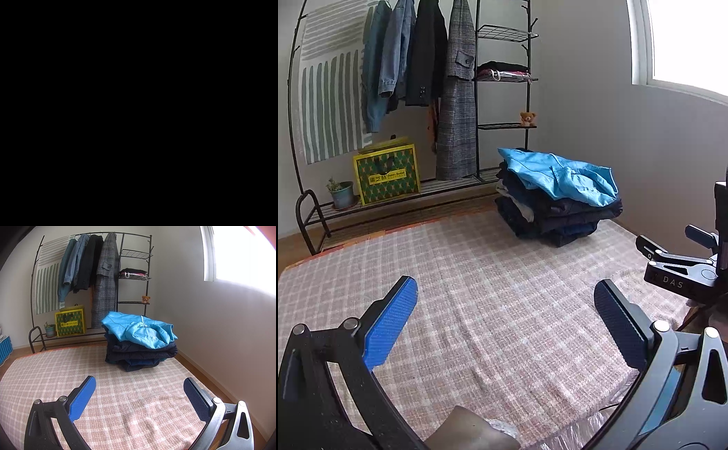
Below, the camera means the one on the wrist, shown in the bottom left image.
What's the camera's distance to the yellow box @ (70, 322)? Measure in inches. Number only. Answer: 34.3
Find the depth of the bright blue garment @ (138, 331). Measure in inches. Number only. Answer: 16.0
Determine whether point (193, 388) is positioned at a distance of less than 5.2 in from the camera. Write 1 for yes and 0 for no. Answer: 1
the checked pink blanket @ (121, 398) or the black clothes rack @ (117, 290) nearer to camera Answer: checked pink blanket
In this picture, how far from the camera is point (63, 389)? Measure in inches. Number only. Answer: 11.4
the depth at point (75, 416)? Measure in inches. Number only. Answer: 2.5
